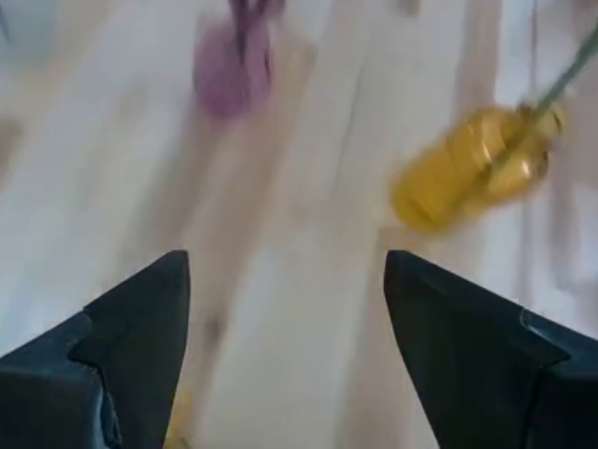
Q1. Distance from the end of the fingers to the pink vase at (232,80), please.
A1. 24.5 cm

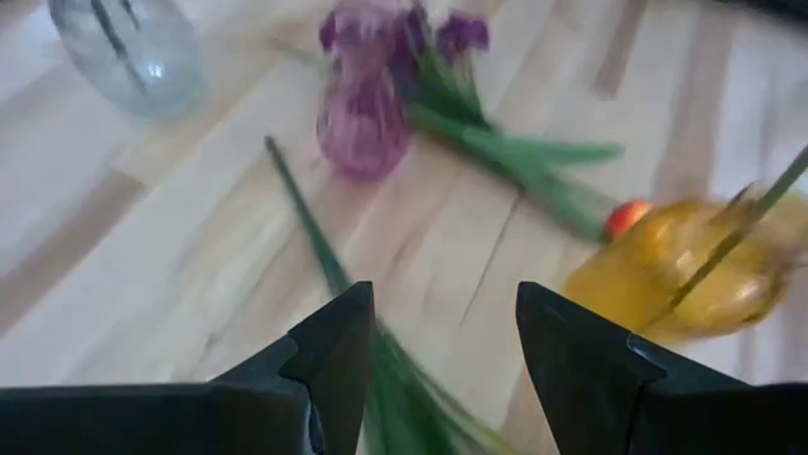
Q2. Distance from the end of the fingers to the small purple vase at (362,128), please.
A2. 15.6 cm

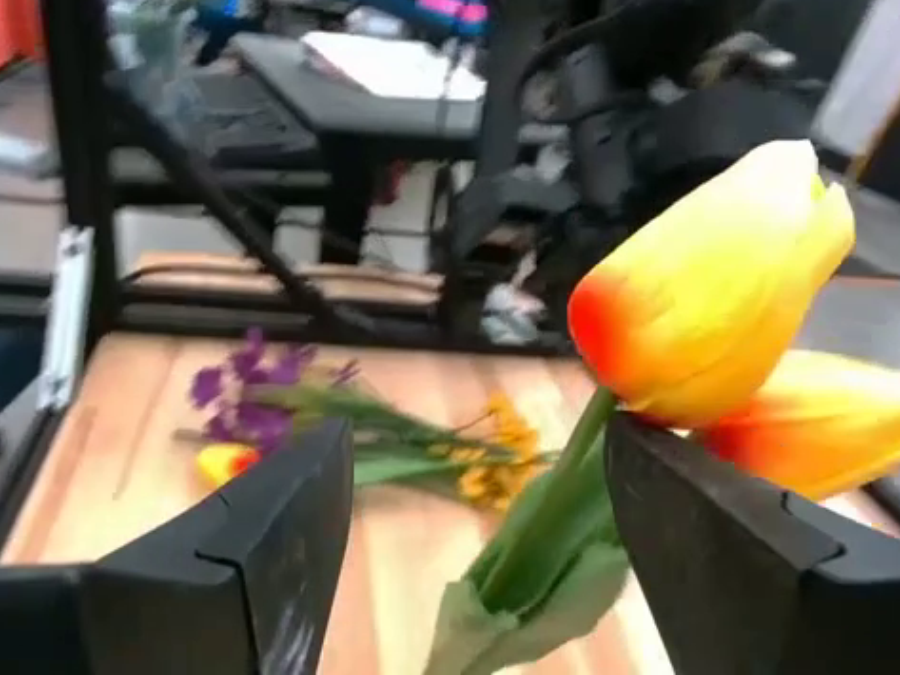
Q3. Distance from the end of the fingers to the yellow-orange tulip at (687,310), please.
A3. 4.1 cm

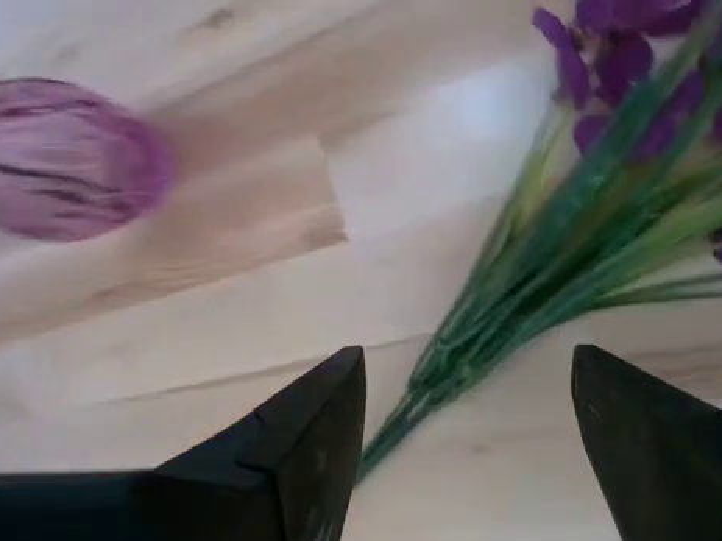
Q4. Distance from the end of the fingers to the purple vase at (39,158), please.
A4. 17.5 cm

